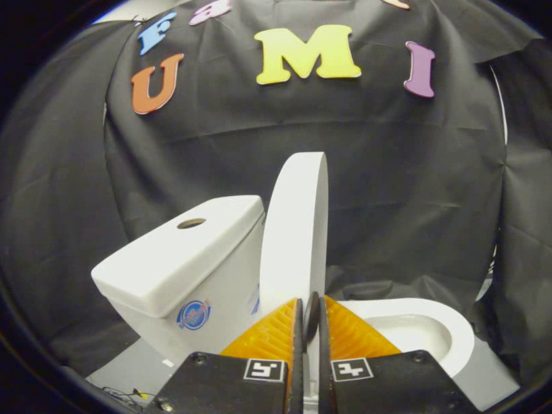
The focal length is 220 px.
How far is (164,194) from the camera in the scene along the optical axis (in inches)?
38.15

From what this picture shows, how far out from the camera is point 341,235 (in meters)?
0.946

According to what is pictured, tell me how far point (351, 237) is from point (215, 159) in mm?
722

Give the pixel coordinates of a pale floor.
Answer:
(130, 374)

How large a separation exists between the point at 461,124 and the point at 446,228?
1.875ft

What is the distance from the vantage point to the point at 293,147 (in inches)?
32.53

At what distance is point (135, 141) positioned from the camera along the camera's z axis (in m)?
0.890

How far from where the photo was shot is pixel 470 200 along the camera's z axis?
69.2 cm

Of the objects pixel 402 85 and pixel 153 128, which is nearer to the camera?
pixel 402 85

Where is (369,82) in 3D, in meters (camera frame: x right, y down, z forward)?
(0.341, -0.576, 0.669)

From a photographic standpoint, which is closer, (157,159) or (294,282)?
(294,282)

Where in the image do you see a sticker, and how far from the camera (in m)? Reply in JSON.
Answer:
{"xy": [193, 314], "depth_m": 0.201}

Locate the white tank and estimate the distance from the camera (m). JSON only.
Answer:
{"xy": [178, 259], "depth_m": 0.209}

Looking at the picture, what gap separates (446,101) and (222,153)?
3.320ft

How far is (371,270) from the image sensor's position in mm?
981

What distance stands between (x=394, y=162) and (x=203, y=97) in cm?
87.1

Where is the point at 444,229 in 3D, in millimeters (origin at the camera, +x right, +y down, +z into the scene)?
(780, 117, 794)

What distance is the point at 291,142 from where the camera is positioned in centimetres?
82.2

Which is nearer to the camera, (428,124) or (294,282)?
(294,282)

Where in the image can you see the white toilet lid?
[294, 232]

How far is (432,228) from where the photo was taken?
0.821m
